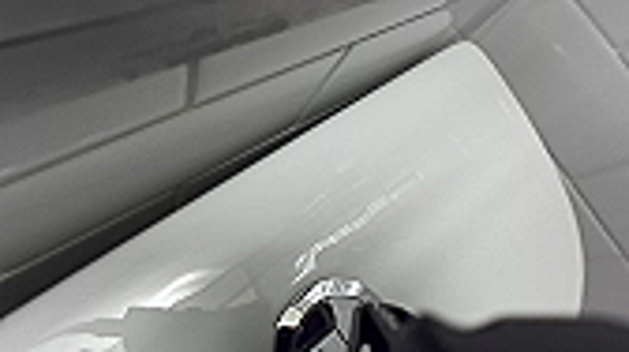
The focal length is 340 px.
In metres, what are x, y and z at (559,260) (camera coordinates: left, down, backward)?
(-0.160, 0.048, -0.213)

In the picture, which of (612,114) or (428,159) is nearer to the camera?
(428,159)

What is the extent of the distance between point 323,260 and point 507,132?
0.17m

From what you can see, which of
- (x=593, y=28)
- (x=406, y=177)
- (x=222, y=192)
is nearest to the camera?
(x=222, y=192)

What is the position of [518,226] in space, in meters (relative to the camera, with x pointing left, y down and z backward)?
(-0.130, 0.026, -0.208)

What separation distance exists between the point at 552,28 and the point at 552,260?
17.7cm

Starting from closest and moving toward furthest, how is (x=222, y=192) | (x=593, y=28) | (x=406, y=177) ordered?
(x=222, y=192)
(x=406, y=177)
(x=593, y=28)

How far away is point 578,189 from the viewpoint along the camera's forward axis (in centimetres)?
29.4

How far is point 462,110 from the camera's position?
0.731 feet

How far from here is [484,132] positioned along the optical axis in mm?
224

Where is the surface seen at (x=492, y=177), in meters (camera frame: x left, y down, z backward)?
(-0.116, -0.005, -0.212)

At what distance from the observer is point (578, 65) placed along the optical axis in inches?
10.03

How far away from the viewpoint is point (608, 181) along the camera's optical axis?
275 millimetres

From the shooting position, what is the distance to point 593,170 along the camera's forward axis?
0.914ft

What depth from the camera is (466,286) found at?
0.18 meters

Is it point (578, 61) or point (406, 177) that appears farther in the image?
point (578, 61)

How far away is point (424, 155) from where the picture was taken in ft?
0.66

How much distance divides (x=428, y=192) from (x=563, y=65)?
17.9 centimetres

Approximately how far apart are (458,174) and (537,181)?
0.07 m

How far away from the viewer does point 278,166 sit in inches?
6.60

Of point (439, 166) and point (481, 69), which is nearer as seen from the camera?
point (439, 166)

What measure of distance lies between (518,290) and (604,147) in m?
0.16

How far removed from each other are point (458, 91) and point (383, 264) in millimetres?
135
